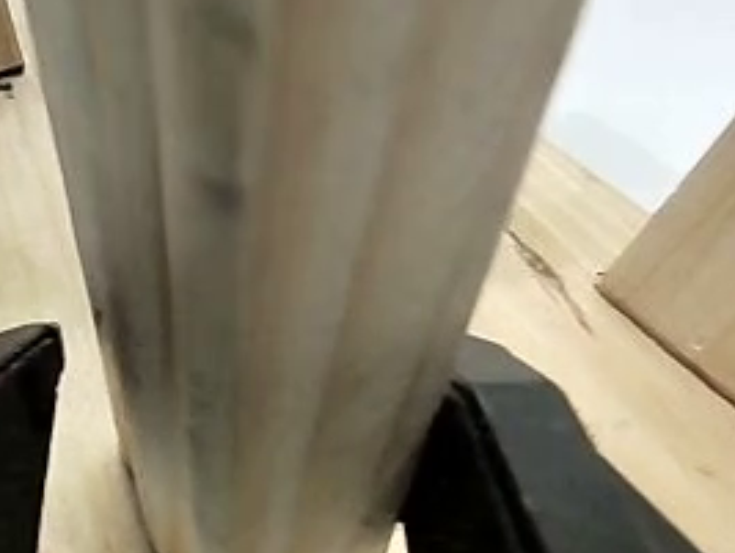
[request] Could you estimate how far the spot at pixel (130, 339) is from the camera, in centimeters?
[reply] 7.3 centimeters
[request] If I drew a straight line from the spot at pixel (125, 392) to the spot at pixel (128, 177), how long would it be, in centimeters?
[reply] 3.1 centimeters
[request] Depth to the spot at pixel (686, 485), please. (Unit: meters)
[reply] 0.138 meters
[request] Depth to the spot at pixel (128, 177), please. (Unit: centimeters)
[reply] 6.0 centimeters
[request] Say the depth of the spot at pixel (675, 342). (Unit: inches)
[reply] 6.3 inches
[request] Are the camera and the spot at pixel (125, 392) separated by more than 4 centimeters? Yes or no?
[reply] Yes
